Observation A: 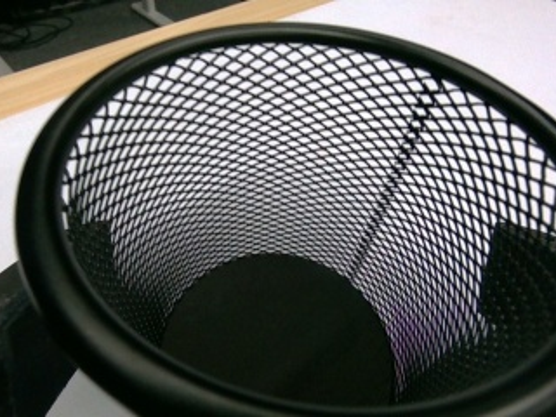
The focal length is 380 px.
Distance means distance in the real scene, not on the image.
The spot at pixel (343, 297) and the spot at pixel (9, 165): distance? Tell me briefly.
That's roughly 18.2 centimeters.
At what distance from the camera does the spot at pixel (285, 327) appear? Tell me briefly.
Looks like 13.9 centimeters.
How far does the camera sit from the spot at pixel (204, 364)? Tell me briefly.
Its depth is about 12.5 centimeters.
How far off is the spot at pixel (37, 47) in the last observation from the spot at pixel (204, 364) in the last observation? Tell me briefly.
Around 186.6 centimeters, point to point.
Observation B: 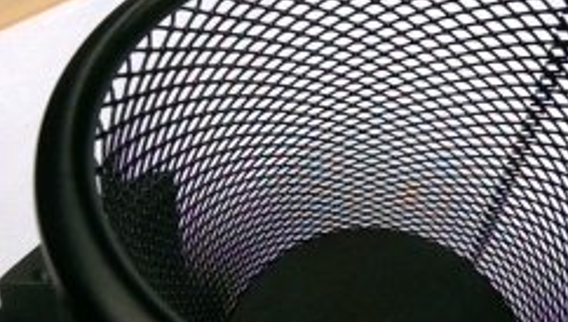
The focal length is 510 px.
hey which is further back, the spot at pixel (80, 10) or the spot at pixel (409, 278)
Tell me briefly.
That's the spot at pixel (80, 10).
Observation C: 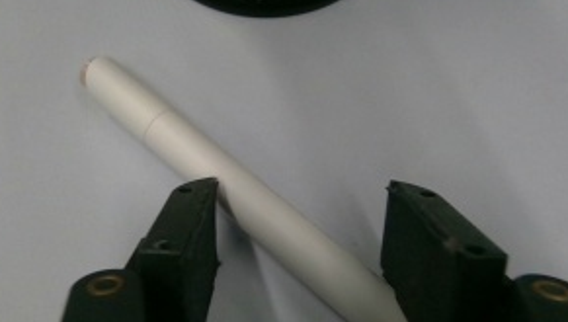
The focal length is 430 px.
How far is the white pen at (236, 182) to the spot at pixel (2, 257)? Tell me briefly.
About 6.4 centimeters, straight-line.
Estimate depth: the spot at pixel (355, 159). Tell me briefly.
12.0 centimeters, roughly.
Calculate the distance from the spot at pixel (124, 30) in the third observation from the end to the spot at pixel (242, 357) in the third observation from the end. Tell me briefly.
My estimate is 189.5 centimeters.
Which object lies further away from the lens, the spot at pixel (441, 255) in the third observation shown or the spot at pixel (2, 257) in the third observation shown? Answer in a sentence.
The spot at pixel (2, 257) in the third observation shown is deeper.
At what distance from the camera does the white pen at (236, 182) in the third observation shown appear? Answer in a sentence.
The camera is 10.4 centimeters from the white pen at (236, 182) in the third observation shown.
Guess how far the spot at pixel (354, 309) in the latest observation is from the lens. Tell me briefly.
Depth: 9.4 centimeters.
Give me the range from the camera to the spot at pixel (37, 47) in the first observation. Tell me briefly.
Around 153.4 centimeters.
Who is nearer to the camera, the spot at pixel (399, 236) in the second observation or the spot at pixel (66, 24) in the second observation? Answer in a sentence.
Pretty sure it's the spot at pixel (399, 236) in the second observation.
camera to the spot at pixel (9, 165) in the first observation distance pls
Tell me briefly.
Maybe 19.2 centimeters.
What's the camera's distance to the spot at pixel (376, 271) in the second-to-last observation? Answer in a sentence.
The spot at pixel (376, 271) in the second-to-last observation sits about 15.8 centimeters away.
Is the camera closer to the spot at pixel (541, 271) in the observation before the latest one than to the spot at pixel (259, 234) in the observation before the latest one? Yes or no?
Yes
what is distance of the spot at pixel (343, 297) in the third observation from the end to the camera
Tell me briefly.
15.2 centimeters or so.
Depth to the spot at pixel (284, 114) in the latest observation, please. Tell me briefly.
Its depth is about 12.4 centimeters.
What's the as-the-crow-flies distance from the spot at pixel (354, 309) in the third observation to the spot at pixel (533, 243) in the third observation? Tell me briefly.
They're about 5.5 centimeters apart.
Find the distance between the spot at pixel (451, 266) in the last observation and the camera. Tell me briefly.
About 6.5 centimeters.
